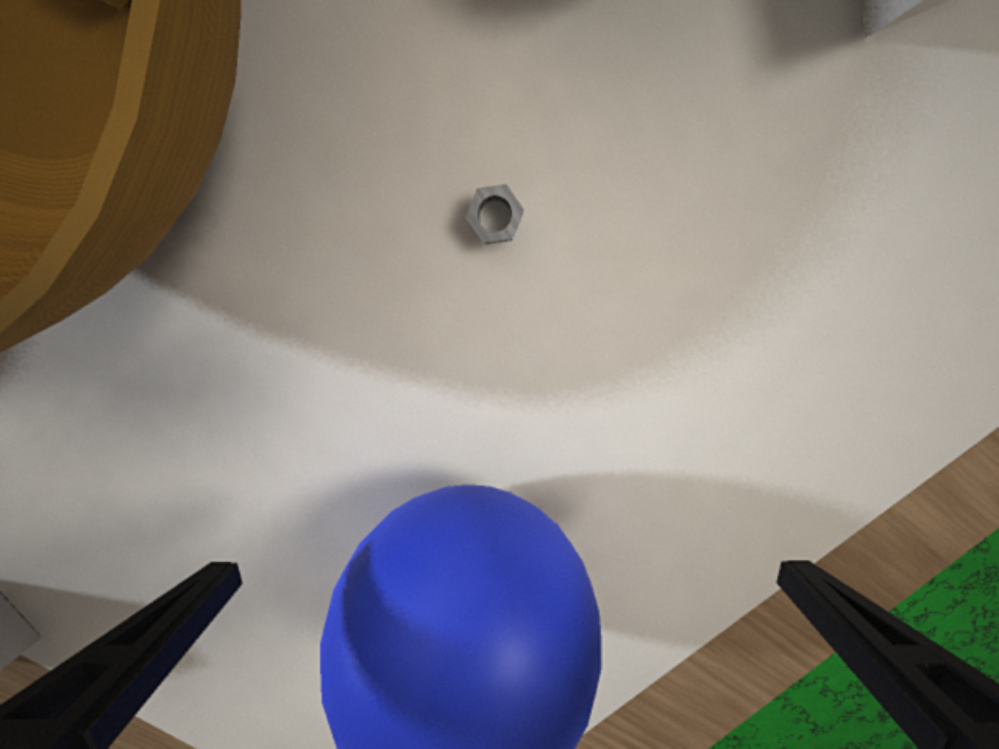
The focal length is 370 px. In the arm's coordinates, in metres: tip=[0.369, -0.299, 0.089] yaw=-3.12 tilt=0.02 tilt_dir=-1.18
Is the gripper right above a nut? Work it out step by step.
Nut: at (492, 197)
Spot straight below the gripper: (506, 492)
Offset right in the image ≈ -0.003 m
Offset up in the image ≈ 0.075 m
Image right, in the arm's axes = (cos(yaw), sin(yaw)) = (cos(-3.12), sin(-3.12)) = (-1.000, -0.022)
Image up, in the arm's axes = (-sin(yaw), cos(yaw)) = (0.022, -1.000)
Move = offset right * image right + offset up * image up = -0.003 * (-1.000, -0.022) + 0.075 * (0.022, -1.000) = (0.005, -0.075) m
Goal = tip + move = (0.369, -0.299) + (0.005, -0.075) = (0.374, -0.374) m
Distance to move = sqrt(0.005^2 + (-0.075)^2) = 0.075 m
Lined up (within 0.02 m)? 0.075 >= 0.02, so no
